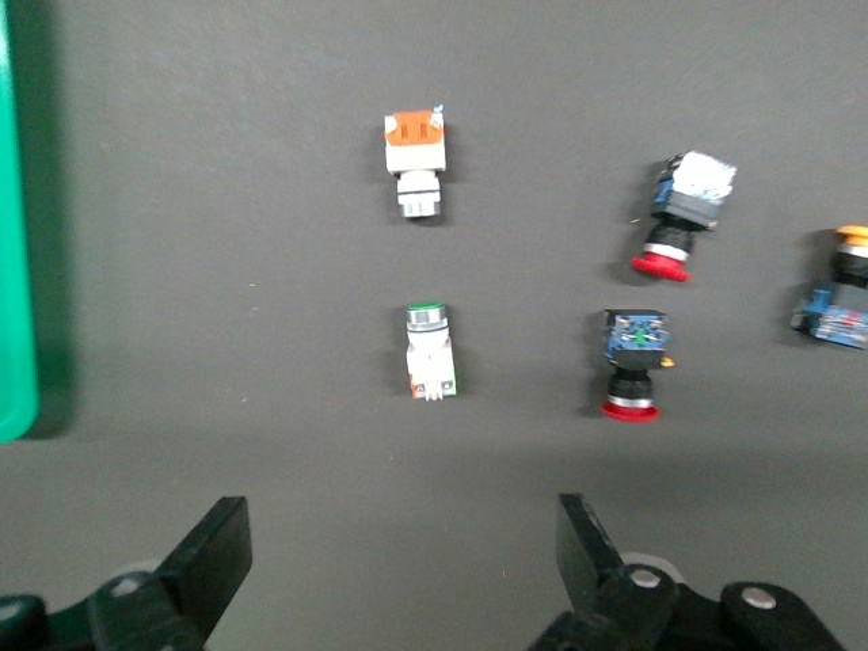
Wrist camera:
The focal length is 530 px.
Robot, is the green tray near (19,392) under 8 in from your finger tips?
no
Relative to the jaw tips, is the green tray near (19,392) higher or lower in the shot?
higher
